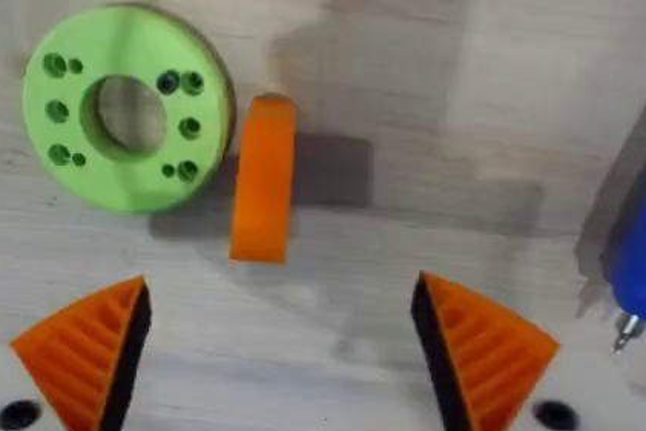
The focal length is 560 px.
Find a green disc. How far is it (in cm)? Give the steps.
Position in the image: (123, 40)
Opposite edges: (23, 108), (230, 108)
Apparent size = 230 - 23 = 207 px
Real size ≈ 8.9 cm
Distance from the camera = focal length × real size / apparent size = 560 × 8.9 / 207 = 24.1 cm
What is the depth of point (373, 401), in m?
0.332
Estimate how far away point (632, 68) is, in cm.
24.4
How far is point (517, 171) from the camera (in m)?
0.266
